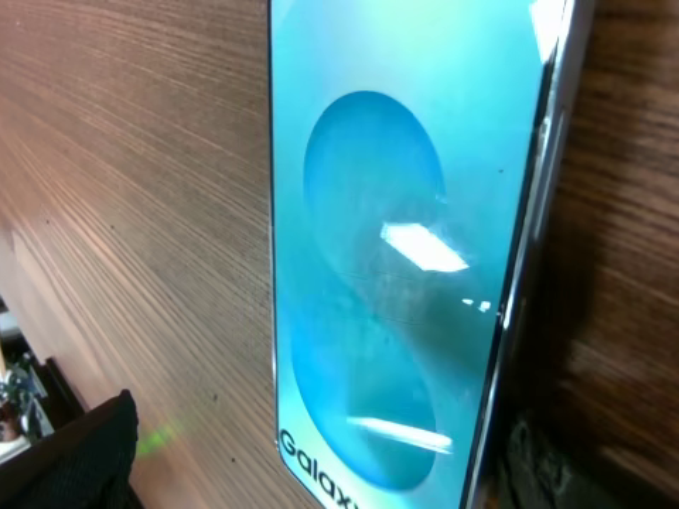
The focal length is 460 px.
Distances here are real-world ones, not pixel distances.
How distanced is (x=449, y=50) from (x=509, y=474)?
0.08 meters

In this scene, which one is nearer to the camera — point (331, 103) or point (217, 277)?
point (331, 103)

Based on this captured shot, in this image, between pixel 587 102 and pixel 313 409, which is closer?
pixel 587 102

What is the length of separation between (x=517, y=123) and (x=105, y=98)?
0.19m

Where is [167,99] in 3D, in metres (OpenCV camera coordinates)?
(-0.061, -0.055, 0.159)

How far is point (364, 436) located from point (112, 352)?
22.9cm

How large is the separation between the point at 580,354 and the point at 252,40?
107 millimetres

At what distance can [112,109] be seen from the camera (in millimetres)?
192

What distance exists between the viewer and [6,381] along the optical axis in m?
2.08

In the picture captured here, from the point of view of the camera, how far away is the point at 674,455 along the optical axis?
0.08 meters

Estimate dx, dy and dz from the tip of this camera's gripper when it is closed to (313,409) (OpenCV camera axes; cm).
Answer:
(-0.3, 0.8, 3.1)

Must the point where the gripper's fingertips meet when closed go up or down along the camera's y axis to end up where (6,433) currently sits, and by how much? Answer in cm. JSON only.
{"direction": "down", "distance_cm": 86.3}

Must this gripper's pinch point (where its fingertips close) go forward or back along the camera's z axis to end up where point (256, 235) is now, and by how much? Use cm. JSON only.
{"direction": "forward", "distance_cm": 4.8}

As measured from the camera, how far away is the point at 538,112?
6.7 centimetres

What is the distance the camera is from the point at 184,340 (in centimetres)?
20.1

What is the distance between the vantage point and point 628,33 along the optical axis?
6.6cm

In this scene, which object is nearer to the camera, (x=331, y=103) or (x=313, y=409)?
(x=331, y=103)

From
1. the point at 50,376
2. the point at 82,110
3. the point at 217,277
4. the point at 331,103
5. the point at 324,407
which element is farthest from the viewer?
the point at 50,376

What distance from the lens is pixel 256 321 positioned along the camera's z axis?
15.5cm

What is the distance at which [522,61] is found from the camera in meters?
0.07

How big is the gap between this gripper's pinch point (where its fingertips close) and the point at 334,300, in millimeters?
28

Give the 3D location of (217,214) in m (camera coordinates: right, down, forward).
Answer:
(-0.042, -0.014, 0.155)

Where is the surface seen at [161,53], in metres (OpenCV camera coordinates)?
(-0.061, -0.069, 0.154)

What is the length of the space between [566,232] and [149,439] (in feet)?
0.92

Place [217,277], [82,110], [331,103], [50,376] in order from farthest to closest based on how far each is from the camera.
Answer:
[50,376]
[82,110]
[217,277]
[331,103]

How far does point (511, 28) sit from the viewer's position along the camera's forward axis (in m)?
0.07

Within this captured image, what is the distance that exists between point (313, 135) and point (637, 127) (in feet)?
0.19
